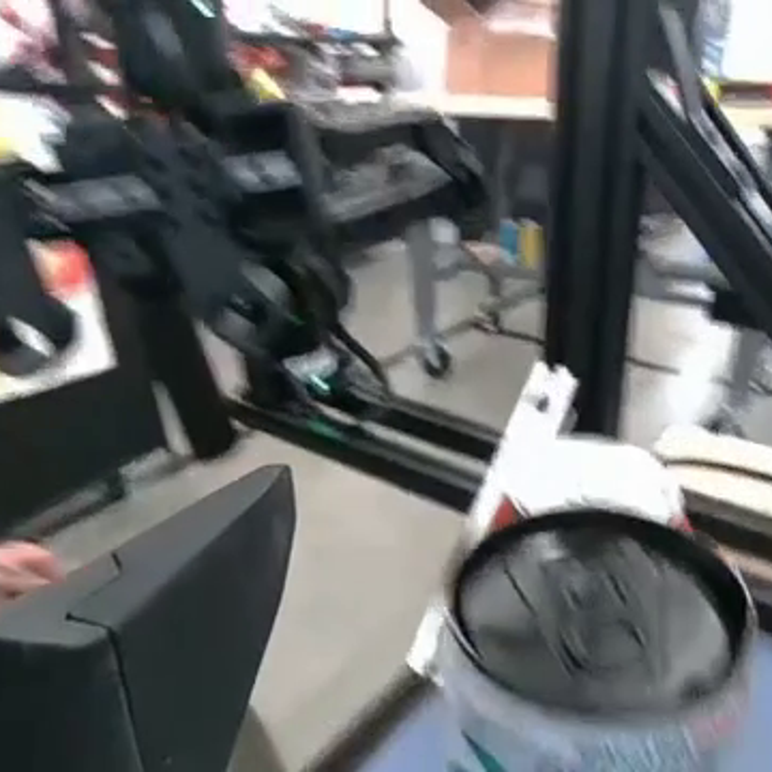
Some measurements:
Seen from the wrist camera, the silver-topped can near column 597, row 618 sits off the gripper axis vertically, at 2.4 centimetres down.
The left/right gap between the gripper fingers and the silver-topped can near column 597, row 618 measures 0.9 centimetres right.
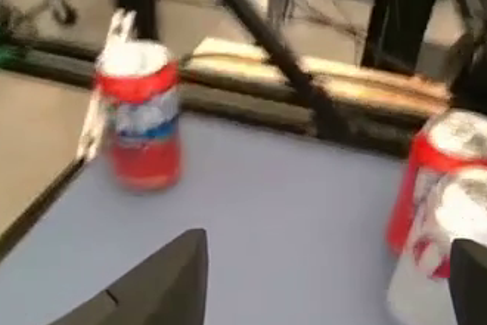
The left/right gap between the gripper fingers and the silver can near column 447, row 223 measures 8.5 centimetres right.
